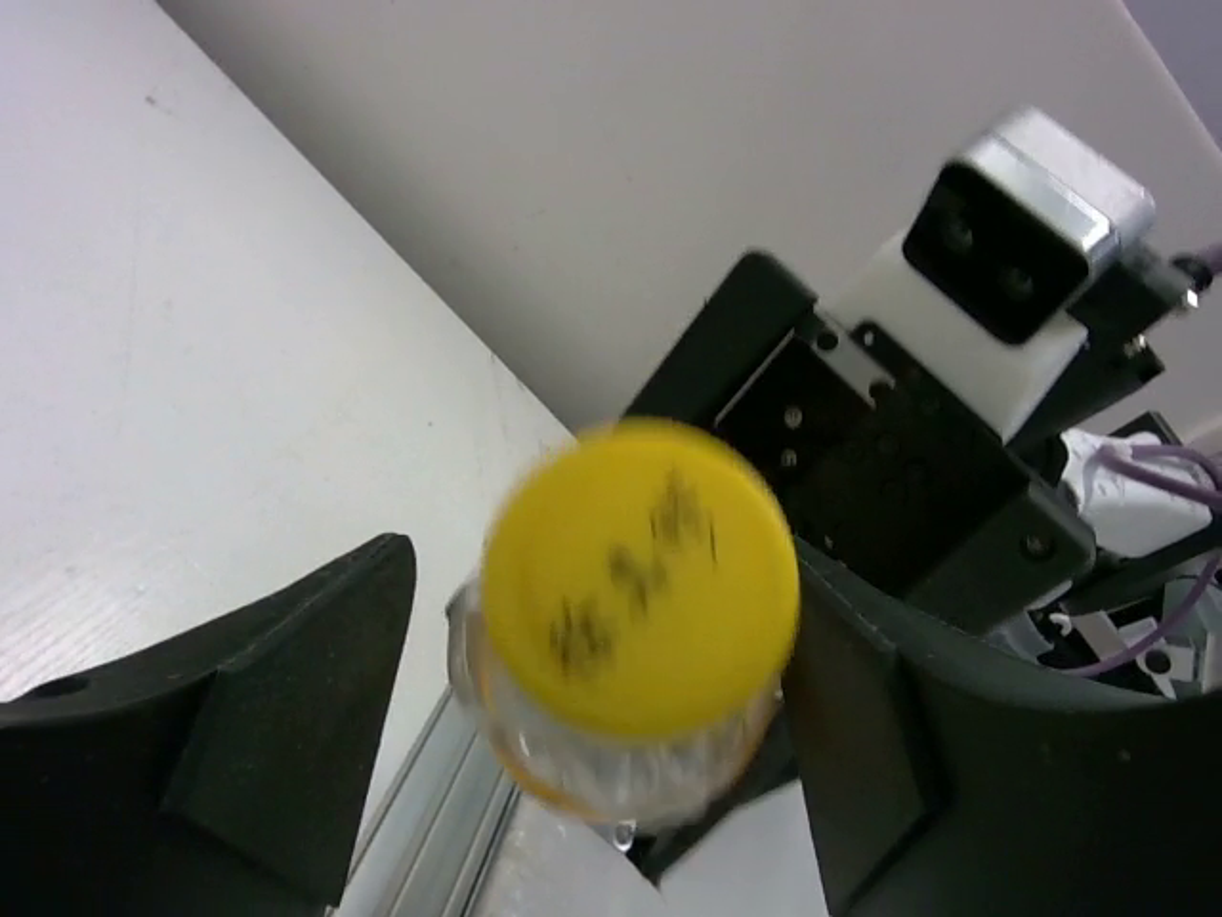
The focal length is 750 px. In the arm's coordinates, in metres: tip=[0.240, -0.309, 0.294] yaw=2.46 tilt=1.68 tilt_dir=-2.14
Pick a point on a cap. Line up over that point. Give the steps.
Cap: at (640, 574)
Spot straight below the gripper: (84, 915)
Offset right in the picture ≈ -0.019 m (measured parallel to the ground, though from here the point appears right of the landing spot)
Offset up in the picture ≈ -0.037 m (measured parallel to the ground, though from here the point appears above the landing spot)
Picture right, in the arm's axes = (cos(yaw), sin(yaw)) = (cos(2.46), sin(2.46)) = (-0.777, 0.630)
Picture up, in the arm's axes = (-sin(yaw), cos(yaw)) = (-0.630, -0.777)
Move = offset right · picture right + offset up · picture up = -0.019 · (-0.777, 0.630) + (-0.037) · (-0.630, -0.777) = (0.038, 0.017) m
New position = tip + move = (0.240, -0.309) + (0.038, 0.017) = (0.278, -0.292) m
Distance to move = √(0.038² + 0.017²) = 0.042 m
Already lined up (within 0.02 m)? 0.042 ≥ 0.02, so no
